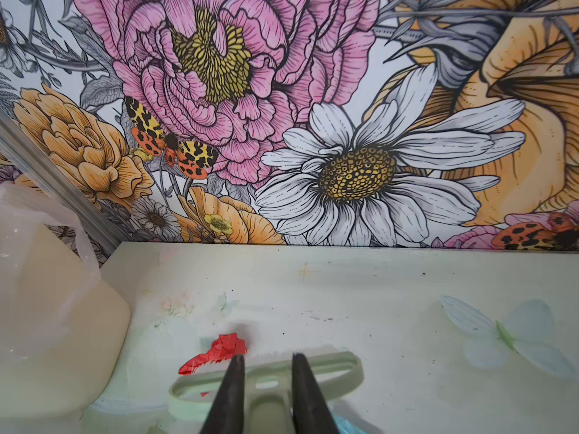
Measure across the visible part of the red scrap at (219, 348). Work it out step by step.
Actual span ≈ 7.6 cm
Opposite edges: (187, 361), (243, 340)
Apparent span = √((243 − 187)² + (361 − 340)²) = 60 px
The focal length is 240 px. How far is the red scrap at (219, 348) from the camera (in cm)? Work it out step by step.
Distance from the camera = focal length × actual span / apparent span = 240 × 7.6 / 60 = 30.4 cm
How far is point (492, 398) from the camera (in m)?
0.243
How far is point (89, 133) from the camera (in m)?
0.437
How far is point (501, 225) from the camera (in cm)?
32.9
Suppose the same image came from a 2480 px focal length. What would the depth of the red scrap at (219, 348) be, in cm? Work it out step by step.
Distance from the camera = focal length × actual span / apparent span = 2480 × 7.6 / 60 = 314.1 cm
